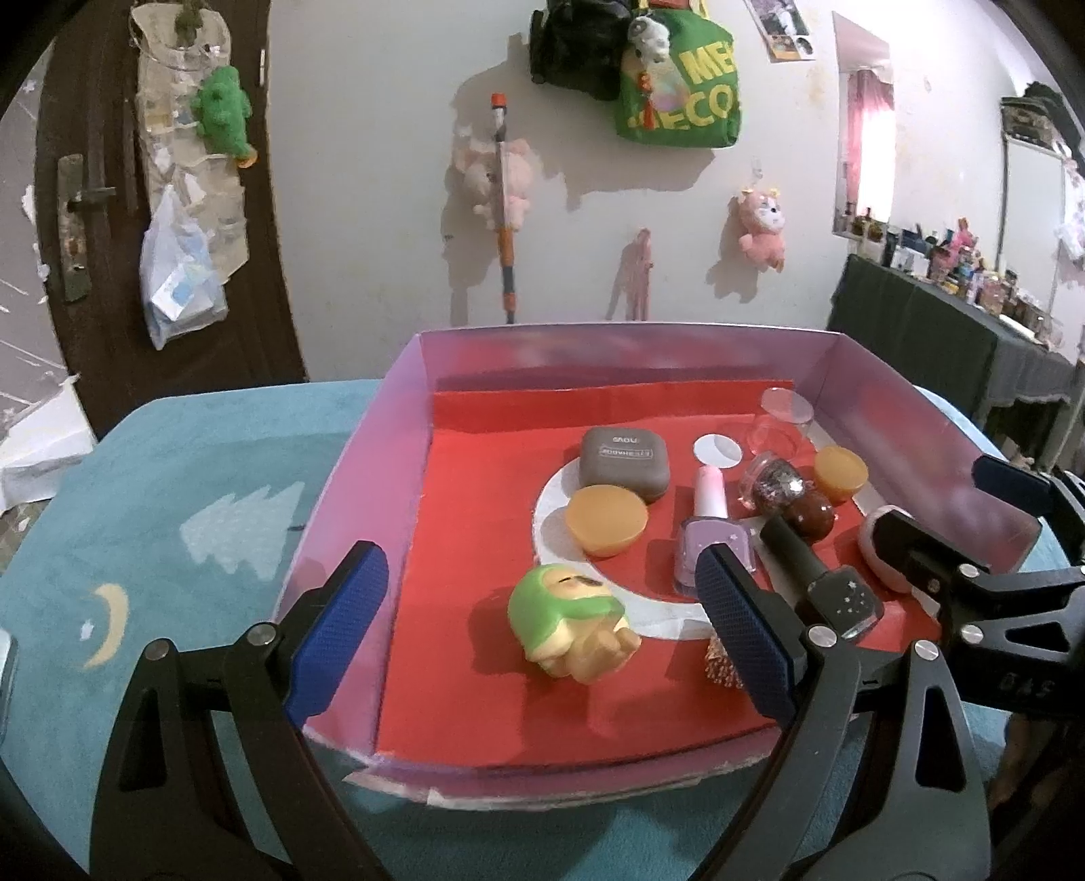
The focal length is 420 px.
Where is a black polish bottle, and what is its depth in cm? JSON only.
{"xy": [824, 583], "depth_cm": 14.0}
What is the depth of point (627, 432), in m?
0.236
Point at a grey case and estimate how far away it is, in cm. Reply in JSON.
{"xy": [626, 461], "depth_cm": 21.6}
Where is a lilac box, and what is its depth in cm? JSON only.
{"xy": [353, 488], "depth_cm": 14.6}
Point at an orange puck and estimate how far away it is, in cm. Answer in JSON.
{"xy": [605, 519], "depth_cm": 18.7}
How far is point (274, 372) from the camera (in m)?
1.048
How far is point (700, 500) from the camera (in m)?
0.197
